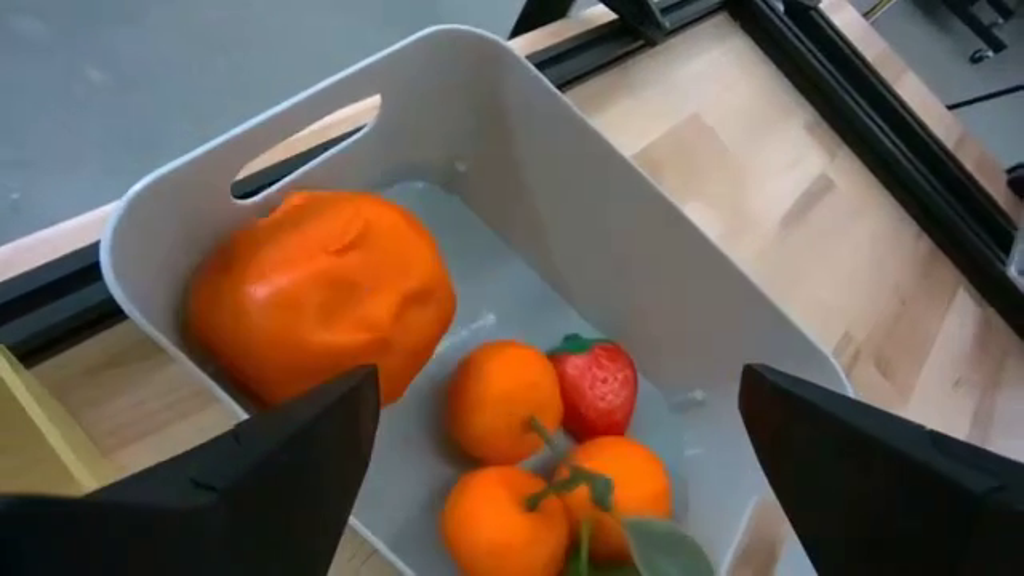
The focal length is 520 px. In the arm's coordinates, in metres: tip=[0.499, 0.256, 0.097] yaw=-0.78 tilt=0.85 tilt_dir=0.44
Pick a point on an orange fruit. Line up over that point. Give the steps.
Orange fruit: at (506, 538)
Where the gripper would land: (460, 440)
Error right in the image ≈ 0.012 m
Error up in the image ≈ -0.030 m
Image right, in the arm's axes = (cos(yaw), sin(yaw)) = (cos(-0.78), sin(-0.78)) = (0.711, -0.703)
Image up, in the arm's axes = (-sin(yaw), cos(yaw)) = (0.703, 0.711)
Move = error right * image right + error up * image up = 0.012 * (0.711, -0.703) + (-0.030) * (0.703, 0.711) = (-0.013, -0.030) m
Target = tip + move = (0.499, 0.256) + (-0.013, -0.030) = (0.486, 0.226) m
Length of the move = sqrt((-0.013)^2 + (-0.030)^2) = 0.033 m
Lined up before the move (within 0.02 m)? 0.033 >= 0.02, so no
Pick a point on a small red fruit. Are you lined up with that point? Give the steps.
Small red fruit: at (596, 368)
Where the gripper would land: (460, 440)
Error right in the image ≈ 0.053 m
Error up in the image ≈ 0.032 m
Image right, in the arm's axes = (cos(yaw), sin(yaw)) = (cos(-0.78), sin(-0.78)) = (0.711, -0.703)
Image up, in the arm's axes = (-sin(yaw), cos(yaw)) = (0.703, 0.711)
Move = error right * image right + error up * image up = 0.053 * (0.711, -0.703) + 0.032 * (0.703, 0.711) = (0.060, -0.015) m
Target = tip + move = (0.499, 0.256) + (0.060, -0.015) = (0.559, 0.241) m
Length of the move = sqrt(0.060^2 + (-0.015)^2) = 0.062 m
Lined up (within 0.02 m)? 0.062 >= 0.02, so no
